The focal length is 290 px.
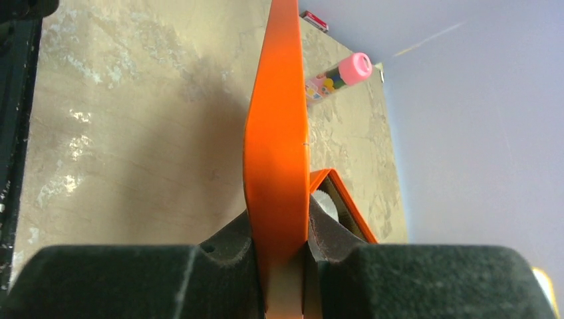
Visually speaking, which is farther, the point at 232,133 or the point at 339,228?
the point at 232,133

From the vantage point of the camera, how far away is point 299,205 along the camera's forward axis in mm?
75

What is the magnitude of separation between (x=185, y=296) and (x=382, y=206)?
2.121 ft

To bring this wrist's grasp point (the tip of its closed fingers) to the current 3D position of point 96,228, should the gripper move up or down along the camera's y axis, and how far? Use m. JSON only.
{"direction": "down", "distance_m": 0.043}

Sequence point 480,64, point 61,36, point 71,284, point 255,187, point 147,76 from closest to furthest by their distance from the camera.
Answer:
point 71,284 < point 255,187 < point 61,36 < point 147,76 < point 480,64

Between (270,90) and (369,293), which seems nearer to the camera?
(369,293)

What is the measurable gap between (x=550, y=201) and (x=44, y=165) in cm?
76.8

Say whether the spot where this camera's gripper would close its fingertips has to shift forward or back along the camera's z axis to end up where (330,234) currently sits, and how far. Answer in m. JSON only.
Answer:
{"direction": "back", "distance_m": 0.064}

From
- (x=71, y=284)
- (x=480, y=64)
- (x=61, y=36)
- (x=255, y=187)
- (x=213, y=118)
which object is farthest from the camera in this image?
(x=480, y=64)

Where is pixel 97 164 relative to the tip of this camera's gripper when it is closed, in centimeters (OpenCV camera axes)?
(-17.8, -1.5, 12.2)

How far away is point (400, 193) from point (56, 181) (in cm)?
67.7

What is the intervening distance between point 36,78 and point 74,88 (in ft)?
0.09

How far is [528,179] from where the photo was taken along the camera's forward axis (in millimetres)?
566

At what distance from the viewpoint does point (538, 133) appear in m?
0.56

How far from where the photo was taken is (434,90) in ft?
2.35

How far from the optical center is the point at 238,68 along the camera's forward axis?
424 millimetres

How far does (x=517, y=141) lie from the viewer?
0.59 m

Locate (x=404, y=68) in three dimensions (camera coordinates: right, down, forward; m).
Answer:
(0.317, -0.262, 0.782)

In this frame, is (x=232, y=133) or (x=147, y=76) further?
(x=232, y=133)

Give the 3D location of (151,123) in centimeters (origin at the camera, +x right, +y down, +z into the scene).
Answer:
(-14.9, -4.5, 31.6)

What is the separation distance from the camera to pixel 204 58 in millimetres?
385

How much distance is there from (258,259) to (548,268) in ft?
2.25

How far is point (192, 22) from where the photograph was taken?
1.258 feet

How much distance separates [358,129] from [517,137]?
0.32m

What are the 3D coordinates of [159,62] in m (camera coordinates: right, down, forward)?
(-0.151, -0.119, 0.338)

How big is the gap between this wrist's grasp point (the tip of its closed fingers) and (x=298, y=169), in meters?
0.08

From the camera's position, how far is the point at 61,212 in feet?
0.80
